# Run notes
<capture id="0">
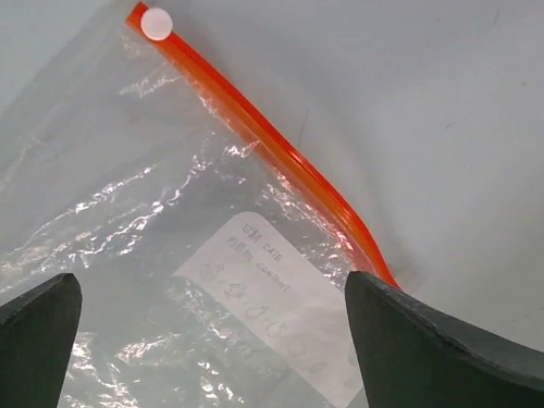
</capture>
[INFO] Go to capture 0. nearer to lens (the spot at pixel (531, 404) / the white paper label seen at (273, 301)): the spot at pixel (531, 404)
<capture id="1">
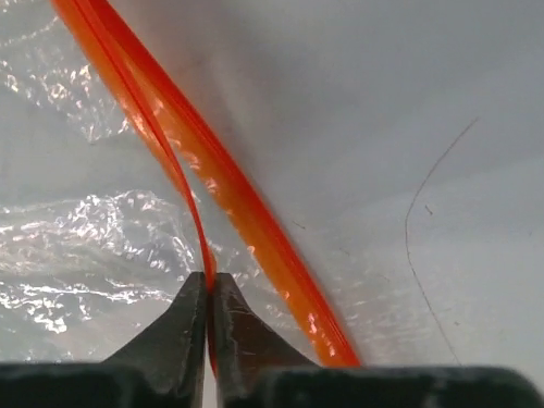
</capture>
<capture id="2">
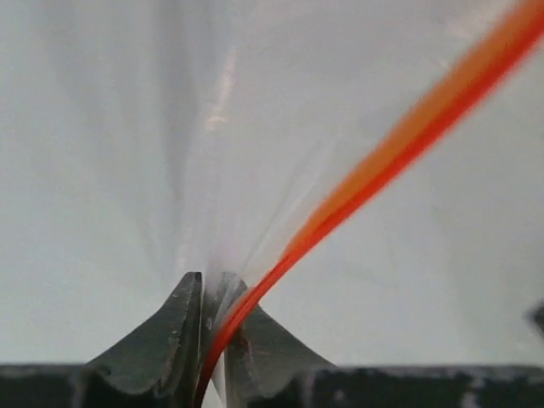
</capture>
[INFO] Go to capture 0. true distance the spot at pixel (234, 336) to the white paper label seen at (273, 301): 3 cm
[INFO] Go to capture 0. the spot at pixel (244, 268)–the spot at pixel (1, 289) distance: 14 cm
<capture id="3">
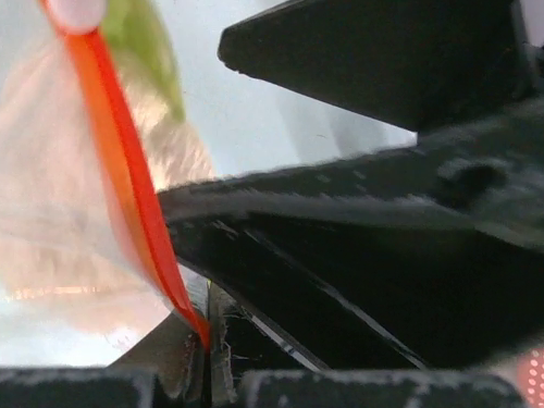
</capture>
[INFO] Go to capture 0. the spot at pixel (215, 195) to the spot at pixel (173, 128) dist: 5 cm
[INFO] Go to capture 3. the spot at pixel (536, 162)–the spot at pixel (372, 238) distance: 3 cm
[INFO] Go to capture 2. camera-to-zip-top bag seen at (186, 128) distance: 35 cm
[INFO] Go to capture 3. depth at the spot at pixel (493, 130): 8 cm
